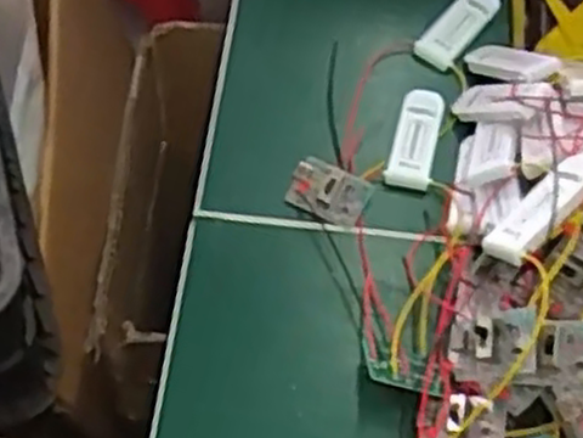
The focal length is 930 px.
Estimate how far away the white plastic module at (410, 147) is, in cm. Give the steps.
Edges: (424, 89), (404, 189)
Actual size ≈ 5.0 cm
Apparent size = √((424 - 404)² + (189 - 89)²) = 102 px
Depth = focal length · actual size / apparent size = 930 · 5.0 / 102 = 45.6 cm
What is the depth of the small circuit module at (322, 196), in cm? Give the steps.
Edges: (292, 175), (365, 209)
Actual size ≈ 3.8 cm
Apparent size = √((365 - 292)² + (209 - 175)²) = 81 px
Depth = focal length · actual size / apparent size = 930 · 3.8 / 81 = 43.6 cm
